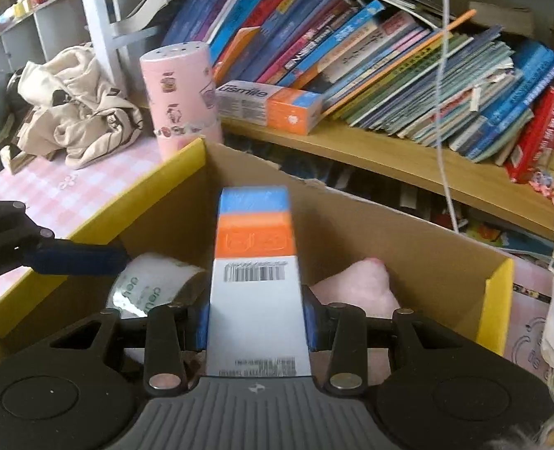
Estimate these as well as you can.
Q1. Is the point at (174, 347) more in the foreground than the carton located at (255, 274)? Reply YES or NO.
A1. YES

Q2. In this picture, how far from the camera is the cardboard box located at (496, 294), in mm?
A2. 137 mm

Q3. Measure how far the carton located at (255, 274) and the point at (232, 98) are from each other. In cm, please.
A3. 33.4 cm

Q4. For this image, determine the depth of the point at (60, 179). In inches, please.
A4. 15.9 in

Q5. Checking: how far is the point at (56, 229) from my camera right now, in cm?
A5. 32.7 cm

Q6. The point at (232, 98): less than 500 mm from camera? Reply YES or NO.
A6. YES

